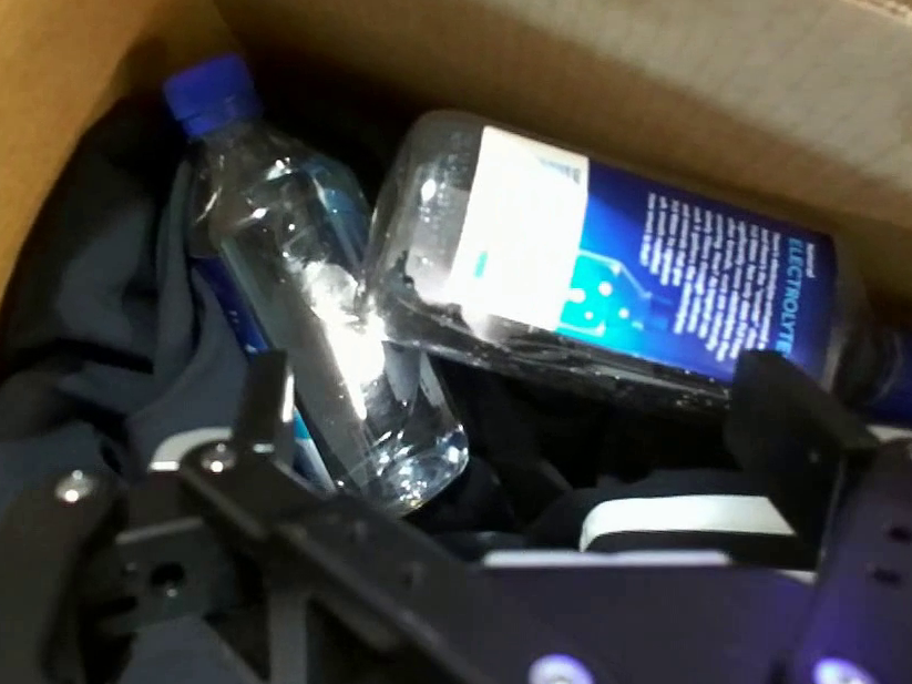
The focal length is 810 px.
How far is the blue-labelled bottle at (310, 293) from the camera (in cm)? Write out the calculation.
Physical size ≈ 18.1 cm
Edges: (197, 67), (417, 507)
Apparent size = √((417 - 197)² + (507 - 67)²) = 492 px
Distance = focal length · physical size / apparent size = 810 · 18.1 / 492 = 29.8 cm
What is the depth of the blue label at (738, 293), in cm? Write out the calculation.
Physical size ≈ 7.1 cm
Edges: (580, 250), (831, 319)
Apparent size = √((831 - 580)² + (319 - 250)²) = 260 px
Distance = focal length · physical size / apparent size = 810 · 7.1 / 260 = 22.1 cm
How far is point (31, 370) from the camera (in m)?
0.282
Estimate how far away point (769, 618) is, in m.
0.089
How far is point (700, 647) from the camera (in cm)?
8.4
